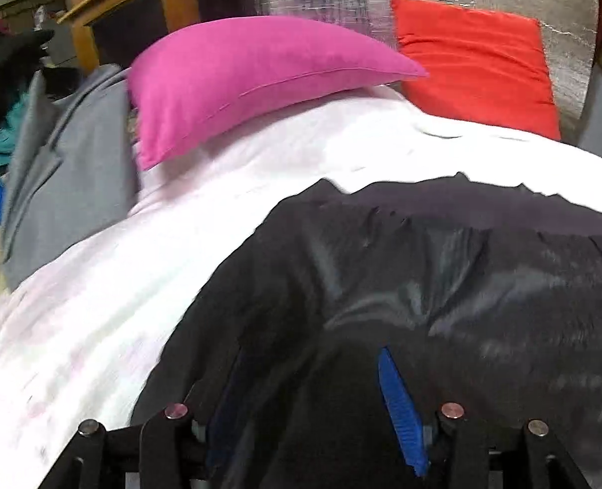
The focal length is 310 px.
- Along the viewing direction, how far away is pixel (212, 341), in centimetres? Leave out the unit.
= 15.7
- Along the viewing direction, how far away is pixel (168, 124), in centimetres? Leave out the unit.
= 29.4
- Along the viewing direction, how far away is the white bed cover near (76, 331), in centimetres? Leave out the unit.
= 23.3
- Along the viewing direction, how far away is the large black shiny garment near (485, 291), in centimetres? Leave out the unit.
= 16.2
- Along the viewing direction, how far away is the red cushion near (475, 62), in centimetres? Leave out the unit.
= 50.9
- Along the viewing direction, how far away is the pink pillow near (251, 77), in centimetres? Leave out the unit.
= 30.4
